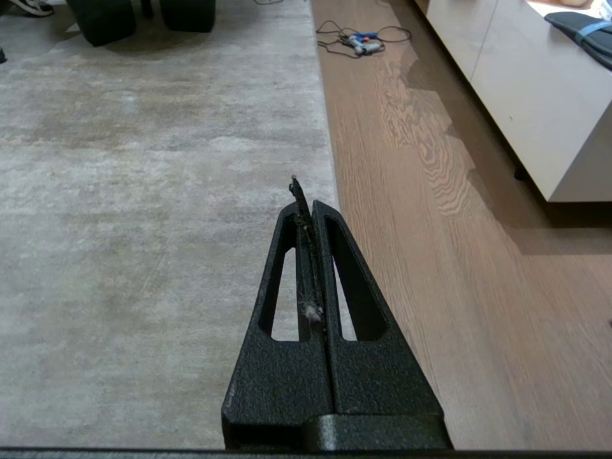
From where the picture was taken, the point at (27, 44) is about one hundred seventy-eight centimetres away.
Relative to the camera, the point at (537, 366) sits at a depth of eighty-five centimetres.
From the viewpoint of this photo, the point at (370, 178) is one hundred twenty-three centimetres away.
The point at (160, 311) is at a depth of eighty-eight centimetres.
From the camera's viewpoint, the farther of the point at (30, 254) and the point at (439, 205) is the point at (439, 205).
